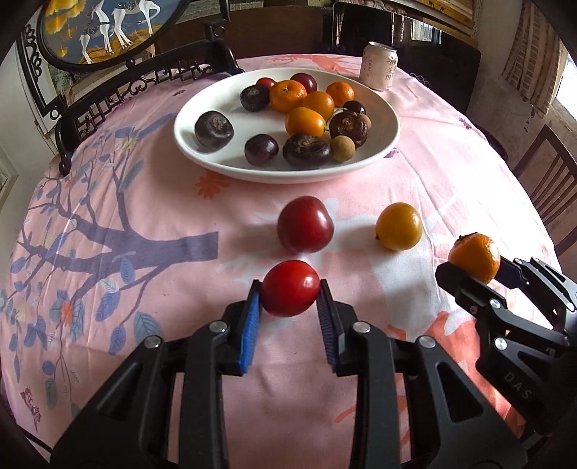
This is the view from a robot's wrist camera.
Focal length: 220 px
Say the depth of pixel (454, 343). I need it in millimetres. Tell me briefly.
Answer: Measured from the camera, pixel (454, 343) is 116 millimetres away.
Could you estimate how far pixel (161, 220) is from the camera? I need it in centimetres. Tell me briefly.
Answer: Seen from the camera, pixel (161, 220) lies at a depth of 17.2 centimetres.
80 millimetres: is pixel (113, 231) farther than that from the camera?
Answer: Yes
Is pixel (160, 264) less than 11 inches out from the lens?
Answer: Yes
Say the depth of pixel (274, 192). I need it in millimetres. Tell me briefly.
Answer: Along the camera's viewing axis, pixel (274, 192) is 187 millimetres out.
